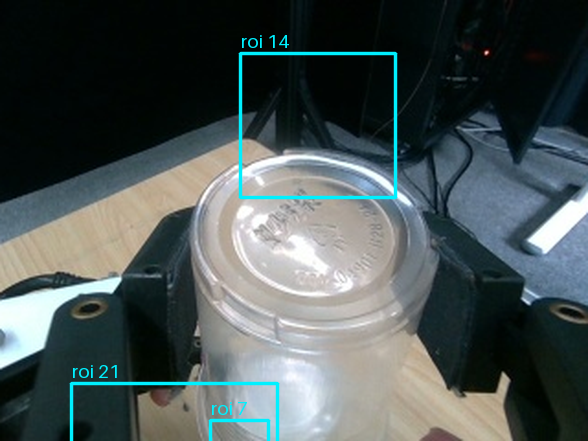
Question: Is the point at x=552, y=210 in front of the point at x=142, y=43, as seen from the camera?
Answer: Nope.

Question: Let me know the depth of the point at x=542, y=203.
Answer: 5.1 feet.

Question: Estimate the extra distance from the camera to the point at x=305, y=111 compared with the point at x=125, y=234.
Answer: 3.6 feet.

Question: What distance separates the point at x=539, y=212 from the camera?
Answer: 5.0 feet.

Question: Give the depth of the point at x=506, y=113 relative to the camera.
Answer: 5.6 feet.

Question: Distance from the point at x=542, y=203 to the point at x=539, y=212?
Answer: 0.2 feet.

